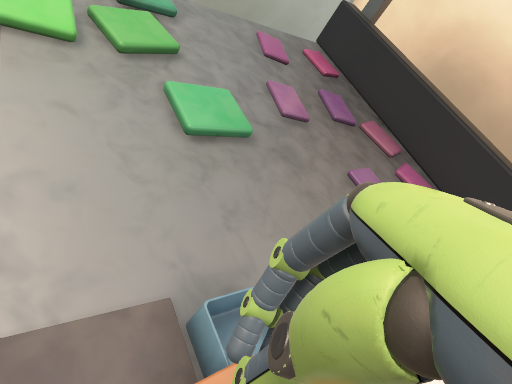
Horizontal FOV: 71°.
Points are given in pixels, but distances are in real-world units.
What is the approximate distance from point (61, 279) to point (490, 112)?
168.2cm

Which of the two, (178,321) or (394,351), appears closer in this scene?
(394,351)

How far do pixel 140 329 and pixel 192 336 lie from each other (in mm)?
57

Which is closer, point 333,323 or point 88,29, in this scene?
point 333,323

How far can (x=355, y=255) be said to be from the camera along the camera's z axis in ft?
0.506

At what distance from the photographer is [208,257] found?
49.1 centimetres

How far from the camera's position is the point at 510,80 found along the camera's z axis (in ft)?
4.712

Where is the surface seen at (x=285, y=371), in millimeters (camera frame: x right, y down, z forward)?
(9, 56, 113)

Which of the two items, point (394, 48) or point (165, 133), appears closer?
point (165, 133)

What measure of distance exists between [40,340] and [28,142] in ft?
0.859

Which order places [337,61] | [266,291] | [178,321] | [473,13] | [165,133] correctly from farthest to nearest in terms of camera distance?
1. [473,13]
2. [337,61]
3. [165,133]
4. [178,321]
5. [266,291]

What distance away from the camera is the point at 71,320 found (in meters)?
0.361

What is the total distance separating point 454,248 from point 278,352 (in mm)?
70

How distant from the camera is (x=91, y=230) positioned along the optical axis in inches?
17.03

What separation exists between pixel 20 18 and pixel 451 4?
170.6 centimetres

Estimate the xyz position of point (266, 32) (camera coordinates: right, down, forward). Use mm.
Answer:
(34, -519, 1166)

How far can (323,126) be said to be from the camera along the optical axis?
0.927m

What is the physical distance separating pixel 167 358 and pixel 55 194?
239 millimetres

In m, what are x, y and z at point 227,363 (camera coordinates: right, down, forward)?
(-0.028, 0.167, 0.348)

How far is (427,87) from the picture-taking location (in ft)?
3.403

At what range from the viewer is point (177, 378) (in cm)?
37.0

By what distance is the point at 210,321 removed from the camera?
0.367m

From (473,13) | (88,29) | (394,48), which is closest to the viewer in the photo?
(88,29)
